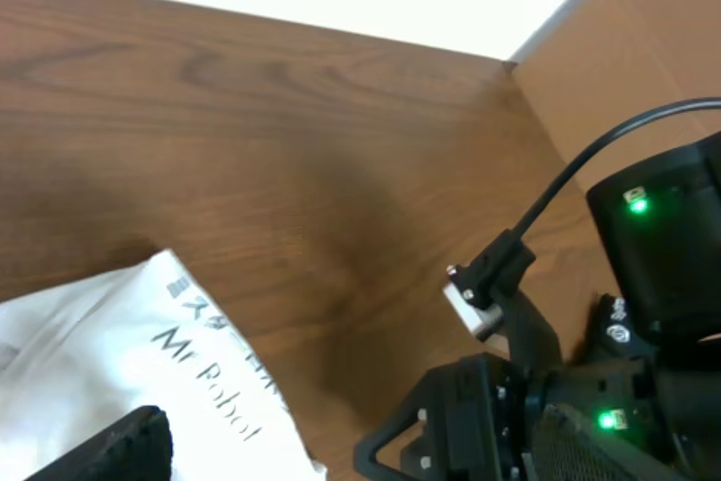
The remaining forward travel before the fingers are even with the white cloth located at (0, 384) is 0.110 metres.
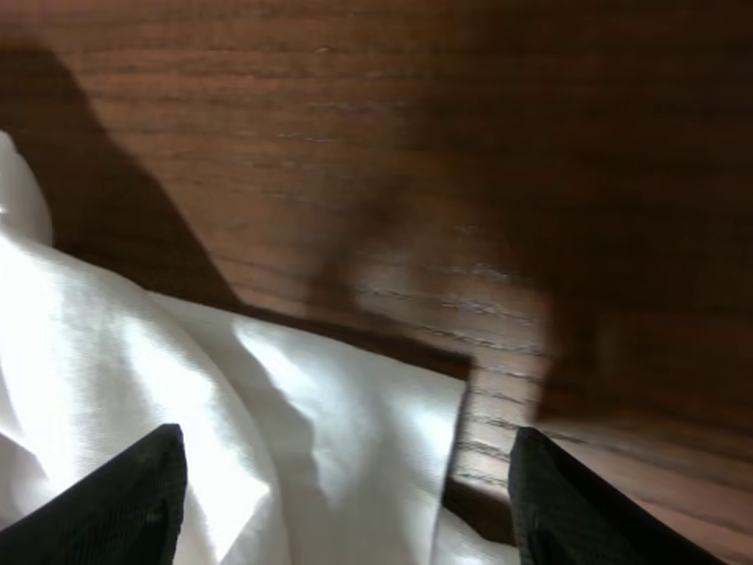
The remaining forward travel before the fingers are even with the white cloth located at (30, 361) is 0.023 metres.
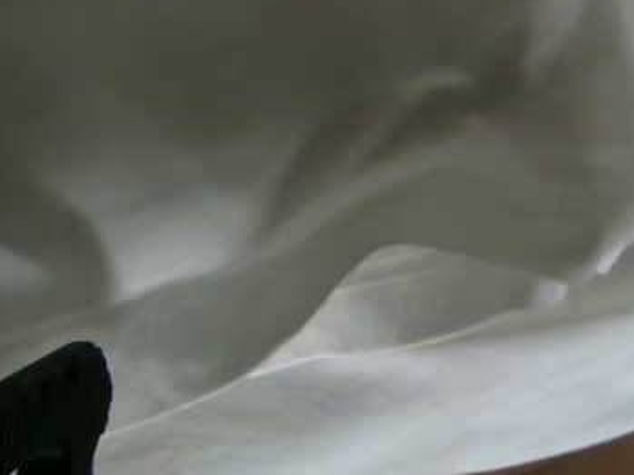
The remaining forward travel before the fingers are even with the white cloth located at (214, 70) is 0.040 metres.
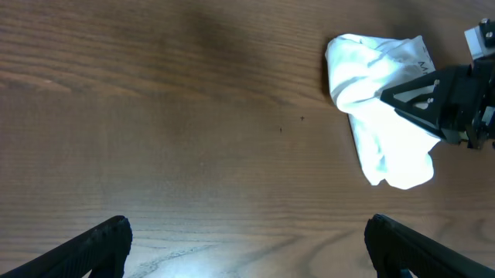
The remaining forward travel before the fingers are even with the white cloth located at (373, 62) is 0.282 metres.
